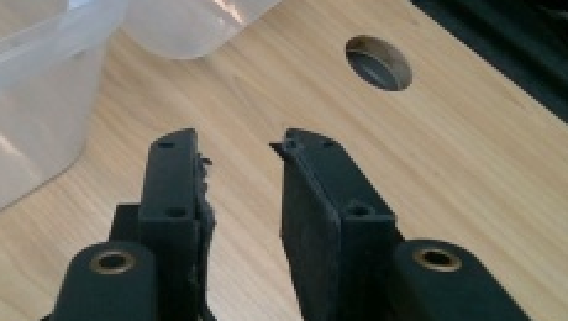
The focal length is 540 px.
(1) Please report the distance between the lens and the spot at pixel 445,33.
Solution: Depth: 16.5 inches.
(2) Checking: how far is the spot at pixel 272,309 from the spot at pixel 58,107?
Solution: Roughly 5.0 inches in a straight line.
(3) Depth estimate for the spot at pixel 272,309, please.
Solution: Maybe 9.6 inches.
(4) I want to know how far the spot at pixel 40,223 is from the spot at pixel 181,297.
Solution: About 6.5 inches apart.
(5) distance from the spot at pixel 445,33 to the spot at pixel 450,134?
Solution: Estimated: 4.0 inches.
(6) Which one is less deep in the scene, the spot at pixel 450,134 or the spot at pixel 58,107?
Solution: Should be the spot at pixel 58,107.
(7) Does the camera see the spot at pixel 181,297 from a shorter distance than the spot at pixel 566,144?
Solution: Yes
